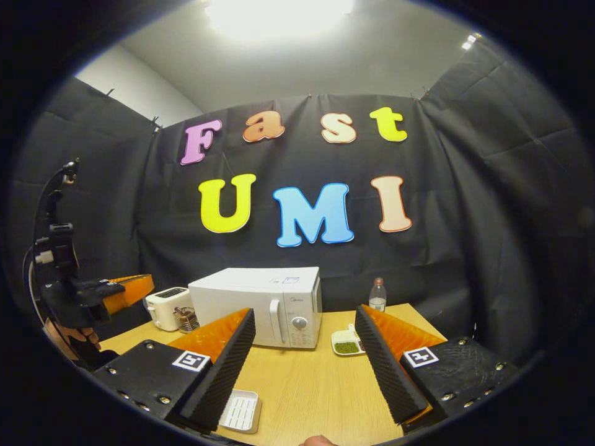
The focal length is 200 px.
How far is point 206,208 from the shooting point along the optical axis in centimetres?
93.0

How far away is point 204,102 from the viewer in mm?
1932

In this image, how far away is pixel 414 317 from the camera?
23.56 inches

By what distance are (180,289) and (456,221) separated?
1.311m

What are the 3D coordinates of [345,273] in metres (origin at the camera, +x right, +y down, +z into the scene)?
(0.211, 0.252, 0.828)

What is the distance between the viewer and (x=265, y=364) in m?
0.415

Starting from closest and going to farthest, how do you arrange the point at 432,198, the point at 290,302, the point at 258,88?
the point at 290,302 < the point at 432,198 < the point at 258,88

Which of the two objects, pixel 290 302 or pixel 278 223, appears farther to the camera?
pixel 278 223

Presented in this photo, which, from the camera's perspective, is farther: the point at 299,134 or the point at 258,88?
the point at 258,88

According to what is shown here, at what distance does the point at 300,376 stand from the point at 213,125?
1.381m

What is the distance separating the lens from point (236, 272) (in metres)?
0.737

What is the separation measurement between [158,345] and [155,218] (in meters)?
1.180

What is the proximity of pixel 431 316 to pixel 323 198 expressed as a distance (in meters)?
0.832

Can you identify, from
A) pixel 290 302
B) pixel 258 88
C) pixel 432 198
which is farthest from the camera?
pixel 258 88

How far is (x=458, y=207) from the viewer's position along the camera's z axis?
2.329 ft

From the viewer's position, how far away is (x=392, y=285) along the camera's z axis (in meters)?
0.790

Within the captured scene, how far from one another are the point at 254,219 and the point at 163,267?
25.50 inches

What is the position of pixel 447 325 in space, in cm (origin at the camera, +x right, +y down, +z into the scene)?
(71.8, 55.4, 62.3)

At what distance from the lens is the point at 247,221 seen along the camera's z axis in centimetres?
90.3

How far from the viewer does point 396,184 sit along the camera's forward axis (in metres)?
0.843

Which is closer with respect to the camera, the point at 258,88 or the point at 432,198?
the point at 432,198

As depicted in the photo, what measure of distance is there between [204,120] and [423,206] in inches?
54.34

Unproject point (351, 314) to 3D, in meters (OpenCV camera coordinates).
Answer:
(0.228, 0.441, 0.735)
